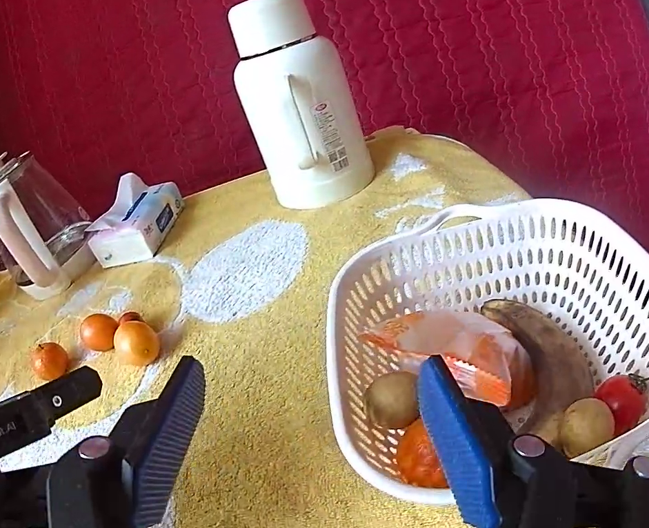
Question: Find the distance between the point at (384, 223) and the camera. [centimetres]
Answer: 40.4 centimeters.

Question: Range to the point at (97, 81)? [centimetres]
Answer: 83.6 centimeters.

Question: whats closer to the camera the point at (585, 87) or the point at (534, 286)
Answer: The point at (534, 286).

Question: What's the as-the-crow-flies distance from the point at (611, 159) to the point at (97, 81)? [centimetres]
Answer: 122.5 centimeters.

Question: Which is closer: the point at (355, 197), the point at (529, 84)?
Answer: The point at (355, 197).

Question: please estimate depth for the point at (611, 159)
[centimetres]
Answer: 80.7 centimeters.

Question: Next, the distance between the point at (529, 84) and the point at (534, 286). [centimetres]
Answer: 73.9 centimeters.

